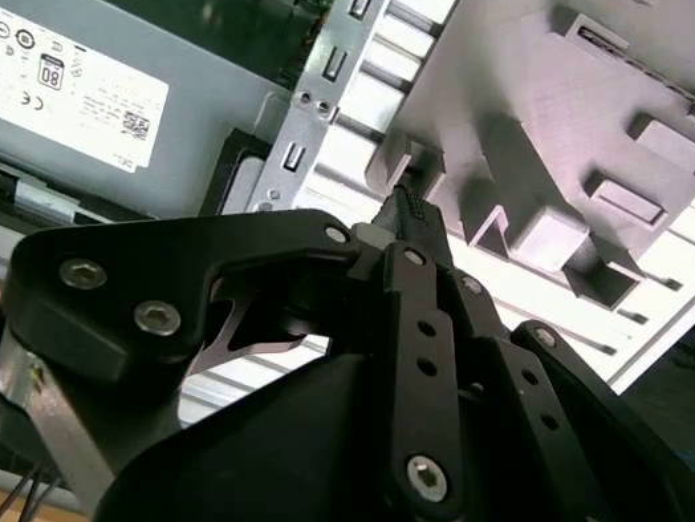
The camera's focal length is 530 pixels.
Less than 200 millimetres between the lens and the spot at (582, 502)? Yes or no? yes
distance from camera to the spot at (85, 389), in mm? approximately 76 millimetres
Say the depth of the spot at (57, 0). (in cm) approximately 18.6 centimetres
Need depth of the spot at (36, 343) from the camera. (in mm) approximately 77 millimetres
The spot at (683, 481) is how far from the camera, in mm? approximately 88 millimetres
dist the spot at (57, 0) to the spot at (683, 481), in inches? approximately 9.0 inches
